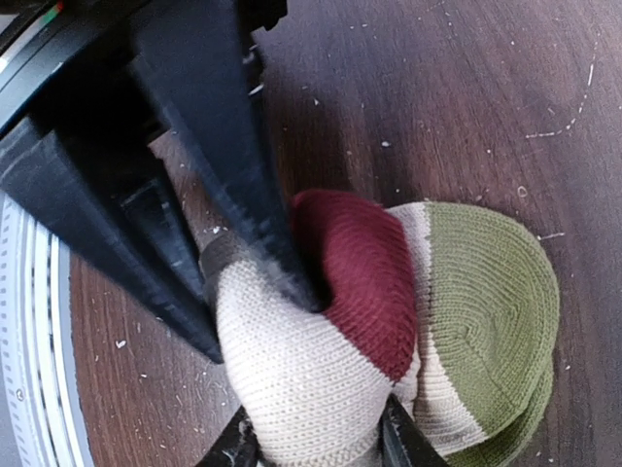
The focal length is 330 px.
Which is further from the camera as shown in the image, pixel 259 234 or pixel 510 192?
pixel 510 192

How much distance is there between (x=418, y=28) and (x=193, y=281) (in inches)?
5.09

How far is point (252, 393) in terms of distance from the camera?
0.068 meters

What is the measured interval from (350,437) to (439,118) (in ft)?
0.343

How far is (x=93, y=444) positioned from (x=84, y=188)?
18.7 cm

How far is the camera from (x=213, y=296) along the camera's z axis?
0.261 ft

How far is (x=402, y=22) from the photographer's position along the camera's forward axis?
4.70 inches

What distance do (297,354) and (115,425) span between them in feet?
0.493

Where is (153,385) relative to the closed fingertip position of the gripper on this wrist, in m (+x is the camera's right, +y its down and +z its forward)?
(-0.078, 0.018, 0.039)

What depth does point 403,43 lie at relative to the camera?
118 millimetres

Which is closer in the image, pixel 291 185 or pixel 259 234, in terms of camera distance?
pixel 259 234

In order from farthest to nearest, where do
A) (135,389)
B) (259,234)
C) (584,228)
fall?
(135,389) > (584,228) > (259,234)

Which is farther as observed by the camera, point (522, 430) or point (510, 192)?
point (510, 192)

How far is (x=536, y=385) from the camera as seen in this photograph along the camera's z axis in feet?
0.240

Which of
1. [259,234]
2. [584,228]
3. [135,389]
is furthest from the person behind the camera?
[135,389]

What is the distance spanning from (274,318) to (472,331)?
55mm

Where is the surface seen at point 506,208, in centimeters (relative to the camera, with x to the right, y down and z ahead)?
(6.4, -0.7, 9.7)

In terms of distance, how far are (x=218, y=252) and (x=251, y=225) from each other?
0.95 inches

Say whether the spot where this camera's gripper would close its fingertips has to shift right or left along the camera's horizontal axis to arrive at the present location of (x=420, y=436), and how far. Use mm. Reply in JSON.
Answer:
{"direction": "right", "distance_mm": 23}

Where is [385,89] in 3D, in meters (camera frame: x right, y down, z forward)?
(0.027, -0.054, 0.117)

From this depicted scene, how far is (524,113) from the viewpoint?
9.9cm

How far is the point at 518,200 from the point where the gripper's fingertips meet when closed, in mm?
93

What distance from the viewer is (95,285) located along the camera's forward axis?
0.502ft

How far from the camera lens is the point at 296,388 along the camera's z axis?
0.065 m

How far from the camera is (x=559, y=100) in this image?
9.5 cm

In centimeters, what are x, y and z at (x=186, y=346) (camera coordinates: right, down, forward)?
(-5.5, 4.9, 12.8)

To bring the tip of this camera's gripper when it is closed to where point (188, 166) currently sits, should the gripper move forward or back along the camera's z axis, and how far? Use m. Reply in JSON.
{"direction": "forward", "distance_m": 0.050}
